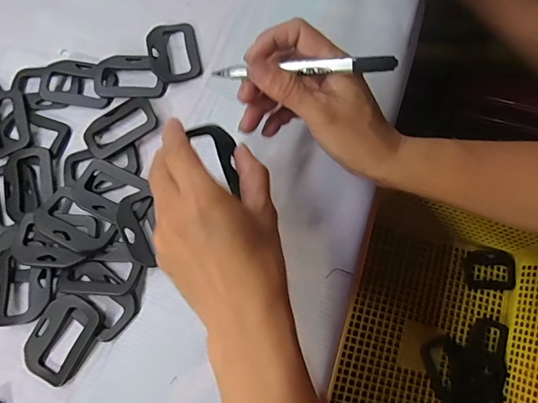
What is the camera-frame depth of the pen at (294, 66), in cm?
26.9
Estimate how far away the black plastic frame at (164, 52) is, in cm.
37.2
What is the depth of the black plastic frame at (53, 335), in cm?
30.4
